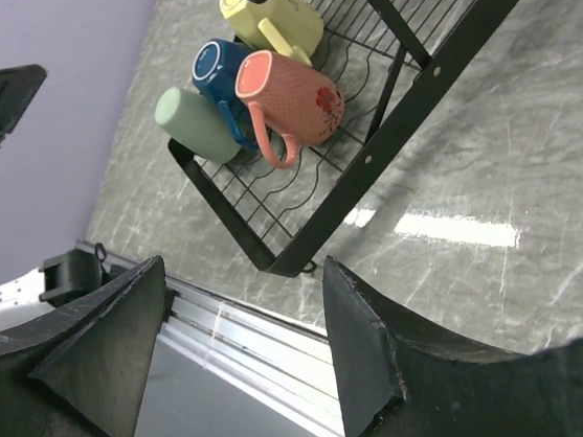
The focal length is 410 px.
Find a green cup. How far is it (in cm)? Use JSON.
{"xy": [193, 121], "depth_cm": 50.6}
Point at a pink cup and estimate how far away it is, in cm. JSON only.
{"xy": [288, 97], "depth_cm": 40.7}
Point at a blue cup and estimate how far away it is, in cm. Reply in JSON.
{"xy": [219, 59], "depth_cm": 44.5}
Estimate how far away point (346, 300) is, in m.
0.11
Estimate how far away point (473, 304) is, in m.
0.34
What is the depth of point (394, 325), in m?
0.09
